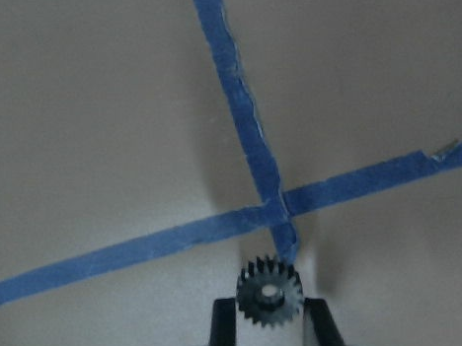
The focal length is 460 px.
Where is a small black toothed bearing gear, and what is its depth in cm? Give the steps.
Location: (269, 285)
Edge pixels: (270, 258), (270, 324)
Span in pixels = 324 - 258 = 66 px
Actual span ≈ 2.3 cm
Distance = focal length · actual span / span in pixels = 460 · 2.3 / 66 = 16.0 cm
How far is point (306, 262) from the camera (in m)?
0.173
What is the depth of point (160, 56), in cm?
16.7
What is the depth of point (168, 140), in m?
0.172
